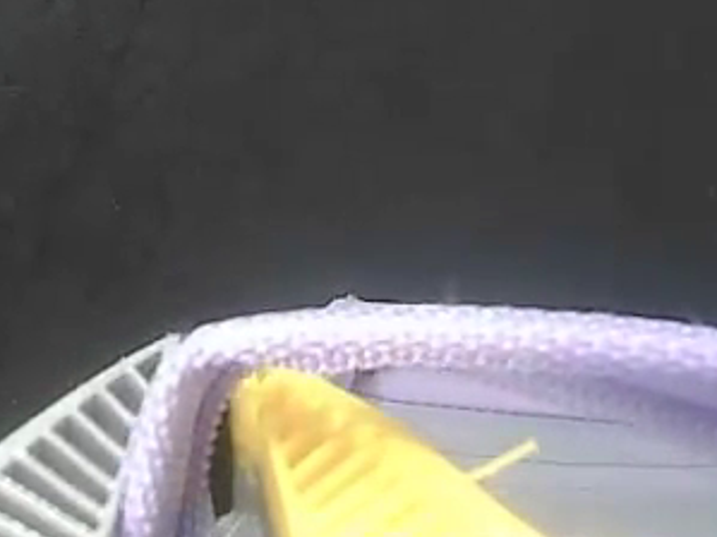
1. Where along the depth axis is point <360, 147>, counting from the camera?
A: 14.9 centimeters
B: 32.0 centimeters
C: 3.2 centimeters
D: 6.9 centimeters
B: 32.0 centimeters
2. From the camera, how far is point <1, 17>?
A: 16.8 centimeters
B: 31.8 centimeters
B: 31.8 centimeters
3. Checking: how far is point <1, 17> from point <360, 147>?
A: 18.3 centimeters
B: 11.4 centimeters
B: 11.4 centimeters
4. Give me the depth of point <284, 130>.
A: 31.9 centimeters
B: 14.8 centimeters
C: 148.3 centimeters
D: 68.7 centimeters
A: 31.9 centimeters
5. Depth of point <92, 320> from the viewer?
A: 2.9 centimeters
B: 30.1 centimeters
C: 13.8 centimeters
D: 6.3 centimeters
B: 30.1 centimeters
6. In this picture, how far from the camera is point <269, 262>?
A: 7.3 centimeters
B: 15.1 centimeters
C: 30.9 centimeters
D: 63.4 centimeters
C: 30.9 centimeters
